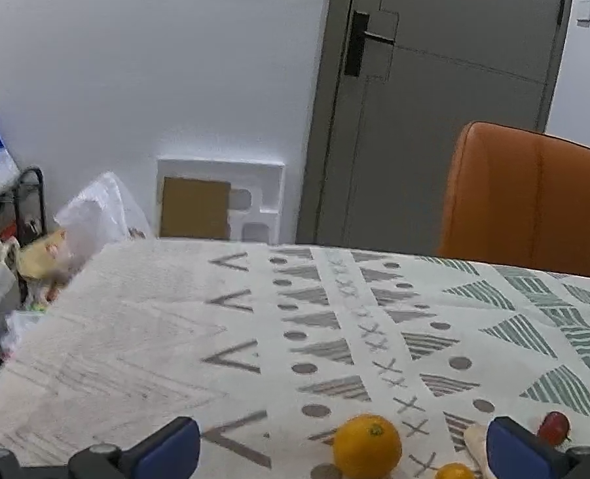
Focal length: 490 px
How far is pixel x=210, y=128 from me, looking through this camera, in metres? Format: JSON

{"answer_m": 1.67}

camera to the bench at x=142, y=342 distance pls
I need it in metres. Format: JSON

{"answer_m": 0.35}

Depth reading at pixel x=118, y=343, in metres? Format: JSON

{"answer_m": 0.35}

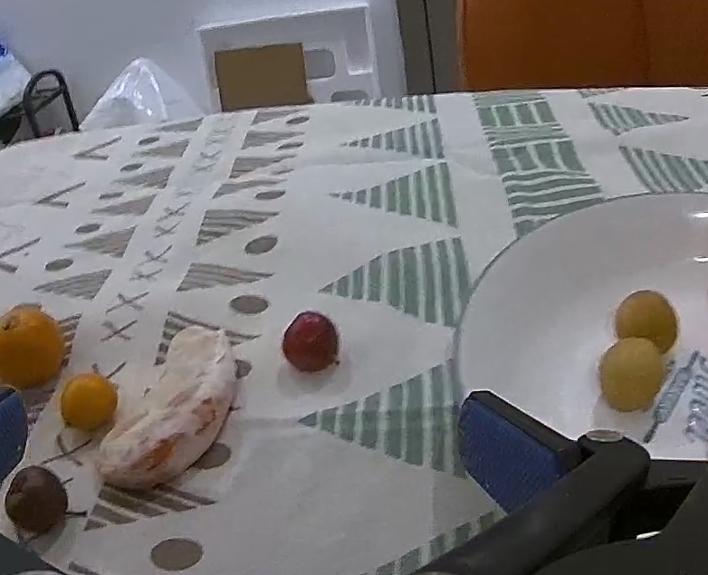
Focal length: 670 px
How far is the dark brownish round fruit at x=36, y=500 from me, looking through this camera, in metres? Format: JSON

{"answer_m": 0.22}

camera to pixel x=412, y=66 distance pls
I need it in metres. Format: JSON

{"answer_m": 1.69}

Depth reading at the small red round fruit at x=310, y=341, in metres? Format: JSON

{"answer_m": 0.28}

